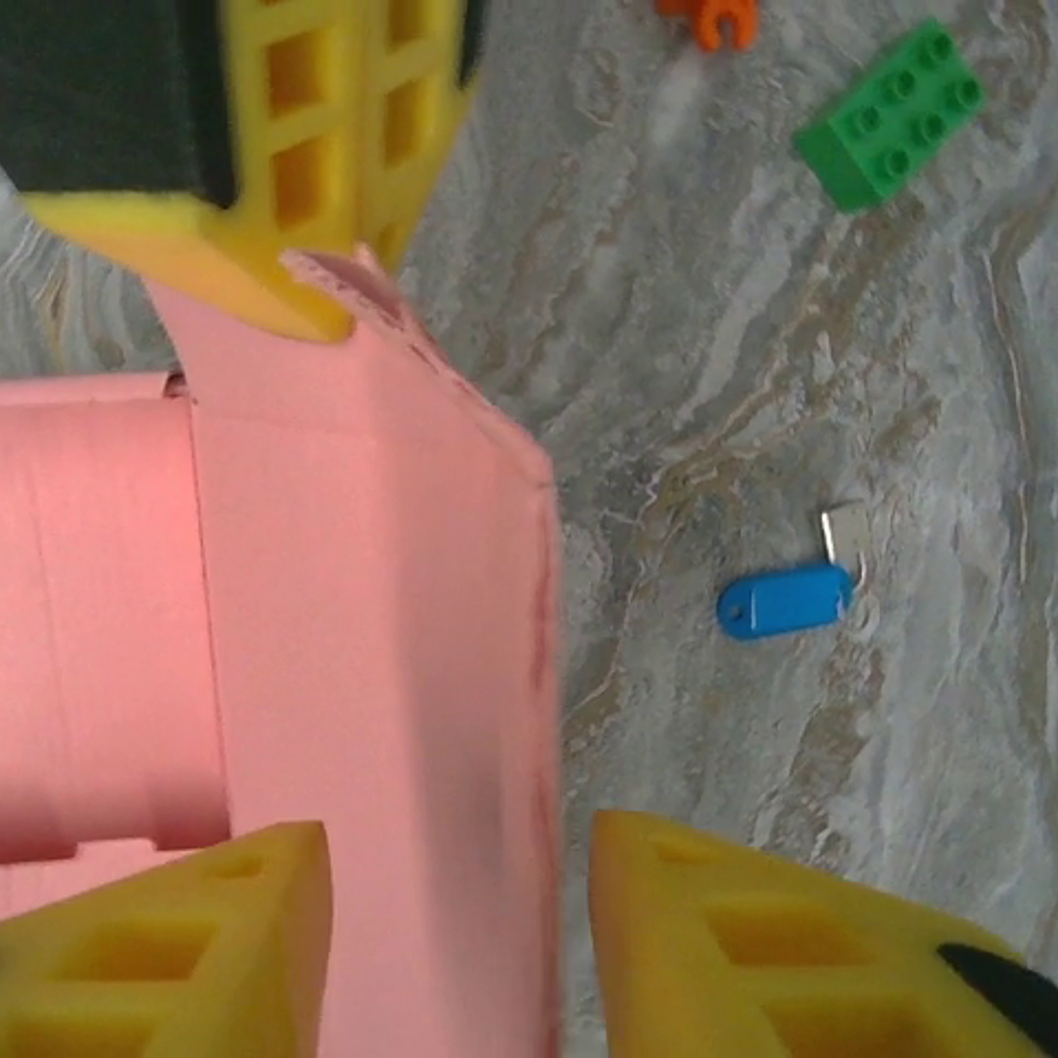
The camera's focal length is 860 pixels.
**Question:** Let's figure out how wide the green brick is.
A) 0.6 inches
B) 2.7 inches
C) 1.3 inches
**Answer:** C

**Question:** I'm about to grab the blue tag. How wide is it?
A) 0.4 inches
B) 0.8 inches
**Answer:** B

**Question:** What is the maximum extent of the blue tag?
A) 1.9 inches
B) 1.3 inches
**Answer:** A

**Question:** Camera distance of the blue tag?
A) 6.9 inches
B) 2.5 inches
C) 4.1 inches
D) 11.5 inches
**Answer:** D

